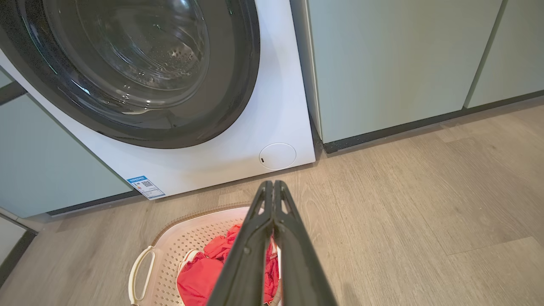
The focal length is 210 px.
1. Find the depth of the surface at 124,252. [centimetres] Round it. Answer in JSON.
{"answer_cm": 65}
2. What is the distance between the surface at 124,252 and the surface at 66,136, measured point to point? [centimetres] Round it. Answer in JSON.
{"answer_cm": 39}
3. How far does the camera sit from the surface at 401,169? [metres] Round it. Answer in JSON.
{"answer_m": 0.61}
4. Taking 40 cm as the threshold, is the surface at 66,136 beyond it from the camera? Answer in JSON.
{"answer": true}
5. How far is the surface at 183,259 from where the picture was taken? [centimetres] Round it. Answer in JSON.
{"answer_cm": 51}
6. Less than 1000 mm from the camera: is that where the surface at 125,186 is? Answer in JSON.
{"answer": true}
